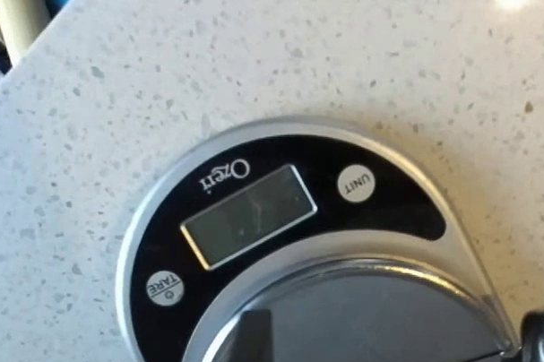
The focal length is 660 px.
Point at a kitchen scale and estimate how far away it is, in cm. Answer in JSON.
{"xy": [296, 223], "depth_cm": 27.2}
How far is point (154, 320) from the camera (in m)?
0.277
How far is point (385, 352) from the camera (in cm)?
27.1
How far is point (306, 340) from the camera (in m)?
0.269
